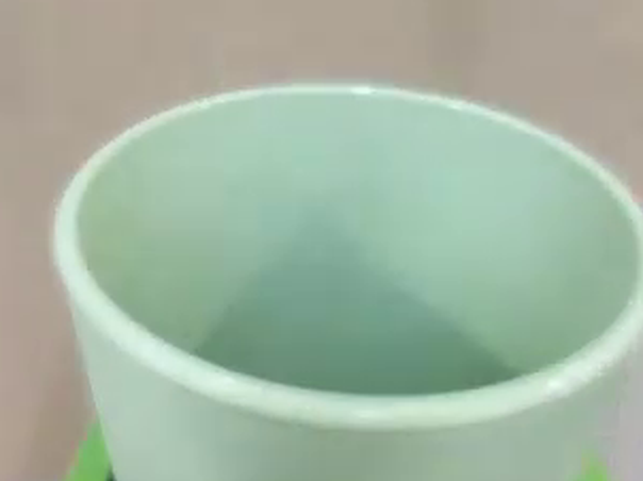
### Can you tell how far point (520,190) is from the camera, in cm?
11.6 cm.

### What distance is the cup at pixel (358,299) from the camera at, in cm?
13.8 cm.

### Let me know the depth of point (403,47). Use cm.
42.1 cm.

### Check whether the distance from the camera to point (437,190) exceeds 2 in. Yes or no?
Yes.

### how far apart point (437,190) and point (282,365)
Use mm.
44 mm.

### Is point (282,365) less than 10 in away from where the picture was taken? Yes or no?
Yes.

